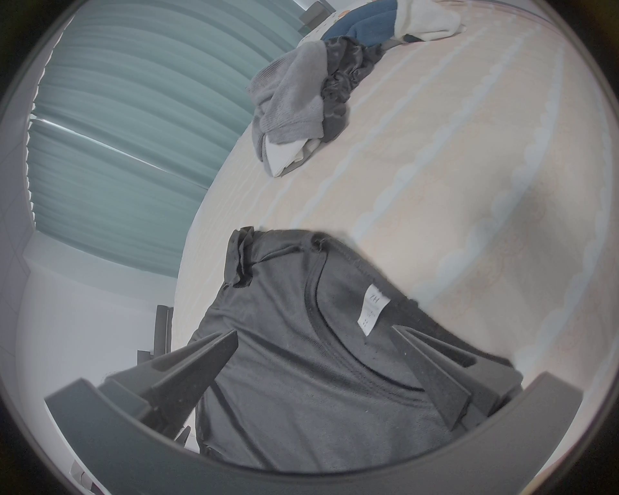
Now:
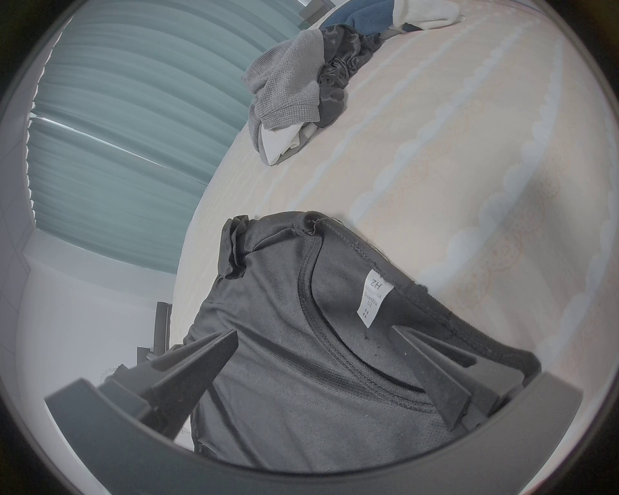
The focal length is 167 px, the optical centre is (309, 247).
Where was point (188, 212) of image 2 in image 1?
[188, 215]
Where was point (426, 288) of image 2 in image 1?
[416, 303]
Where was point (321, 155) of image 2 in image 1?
[324, 172]
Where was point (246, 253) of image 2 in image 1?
[252, 263]
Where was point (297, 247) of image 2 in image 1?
[303, 261]
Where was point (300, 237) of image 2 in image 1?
[306, 252]
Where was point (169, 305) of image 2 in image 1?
[170, 309]
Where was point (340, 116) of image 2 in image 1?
[343, 132]
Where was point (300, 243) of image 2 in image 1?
[306, 258]
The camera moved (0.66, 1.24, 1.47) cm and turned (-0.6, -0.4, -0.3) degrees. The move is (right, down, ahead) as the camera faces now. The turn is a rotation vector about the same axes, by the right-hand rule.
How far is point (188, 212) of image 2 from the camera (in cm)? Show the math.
Same point in image 1: (188, 215)
Lens distortion: too large to triangulate
Depth by eye ~ 151.6 cm
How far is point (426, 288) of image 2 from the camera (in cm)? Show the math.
Same point in image 1: (416, 303)
Lens distortion: too large to triangulate
Depth by eye ~ 8.3 cm
